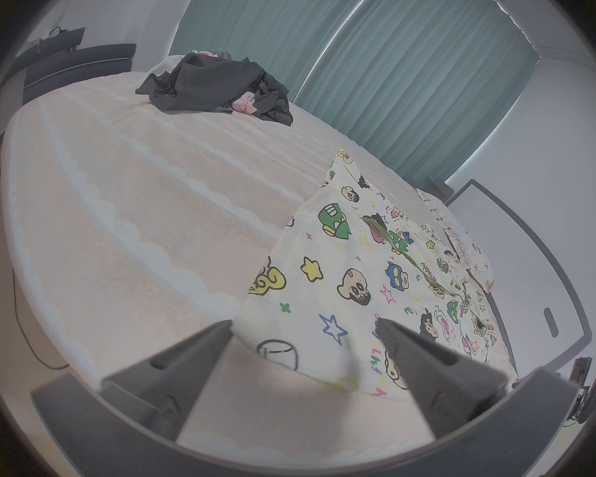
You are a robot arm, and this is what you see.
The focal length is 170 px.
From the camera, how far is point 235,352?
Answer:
Depth: 81 millimeters.
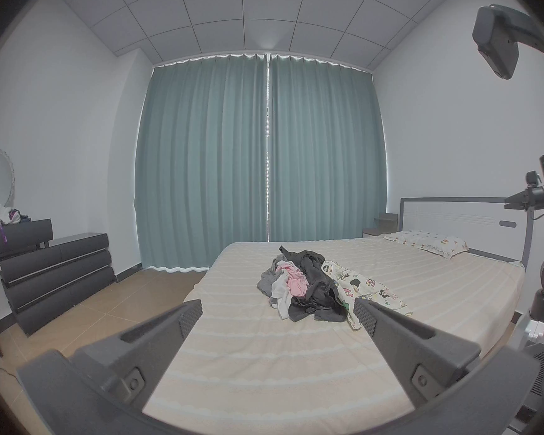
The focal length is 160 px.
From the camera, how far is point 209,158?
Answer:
Depth: 1746 millimeters.
